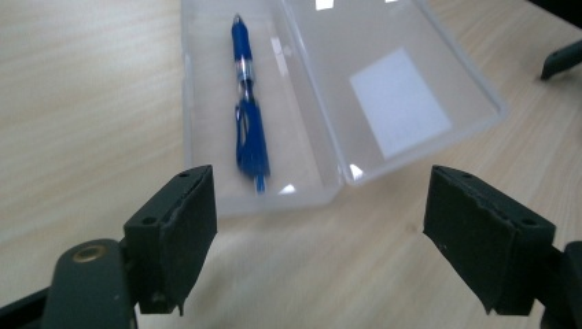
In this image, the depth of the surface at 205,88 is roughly 18 cm.
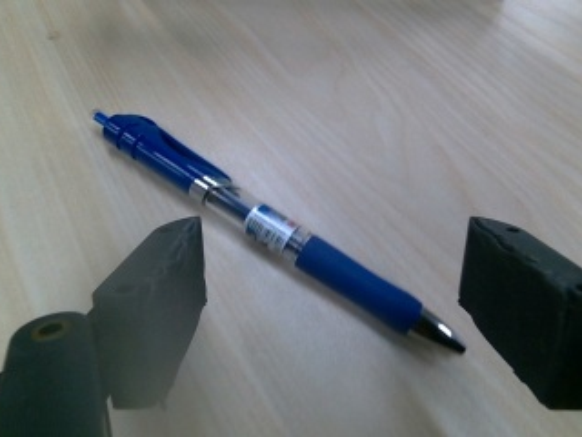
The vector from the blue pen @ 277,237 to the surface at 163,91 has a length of 9 cm.
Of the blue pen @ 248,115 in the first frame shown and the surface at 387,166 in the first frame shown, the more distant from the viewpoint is the blue pen @ 248,115 in the first frame shown.
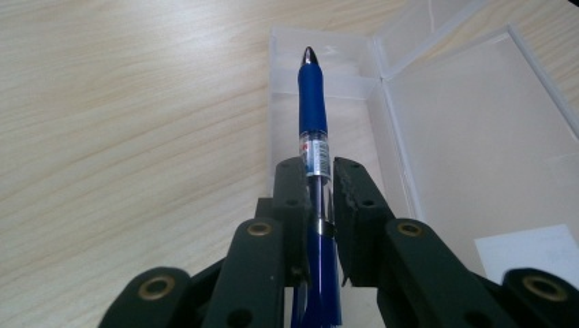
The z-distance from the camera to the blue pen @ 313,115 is 11 cm.
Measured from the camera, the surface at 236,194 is 16 cm away.
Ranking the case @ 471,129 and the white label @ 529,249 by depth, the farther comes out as the case.
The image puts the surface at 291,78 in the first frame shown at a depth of 20 cm.
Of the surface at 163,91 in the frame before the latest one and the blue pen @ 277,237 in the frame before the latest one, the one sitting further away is the surface at 163,91 in the frame before the latest one.
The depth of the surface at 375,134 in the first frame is 15 cm.
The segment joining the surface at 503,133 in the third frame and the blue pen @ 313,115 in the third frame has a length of 10 cm.
